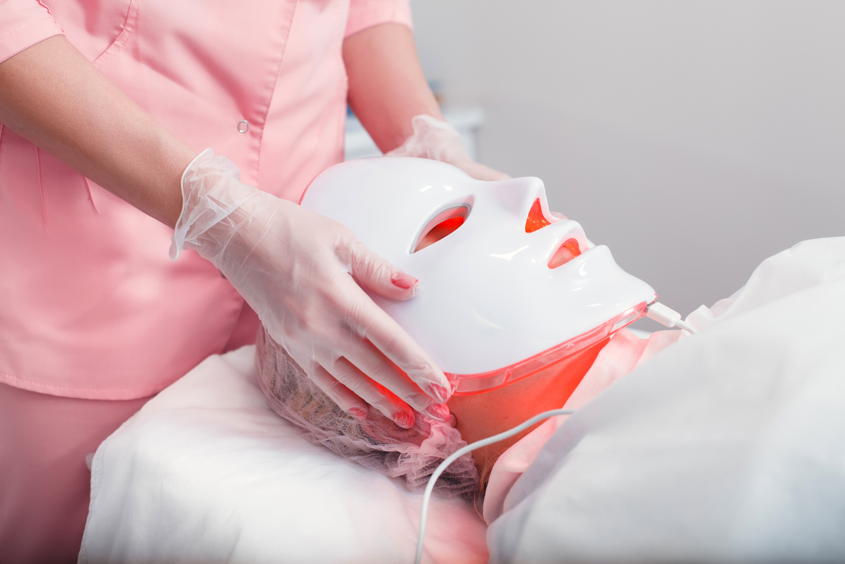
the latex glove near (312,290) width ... 8.1 cm
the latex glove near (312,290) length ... 22.7 cm
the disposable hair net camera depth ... 48.7 cm
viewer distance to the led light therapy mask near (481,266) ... 43.5 cm
